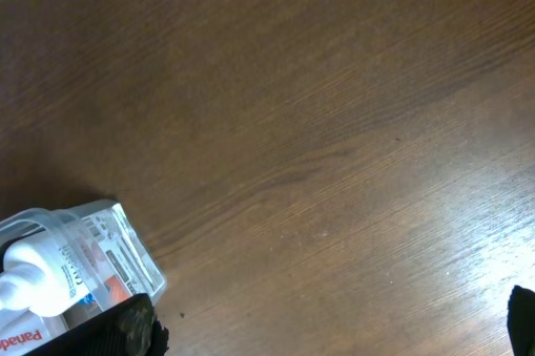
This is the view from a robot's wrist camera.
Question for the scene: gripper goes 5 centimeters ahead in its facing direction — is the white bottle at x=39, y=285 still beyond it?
Yes.
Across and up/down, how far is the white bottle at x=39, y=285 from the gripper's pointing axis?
20.2 centimeters left and 9.4 centimeters down.
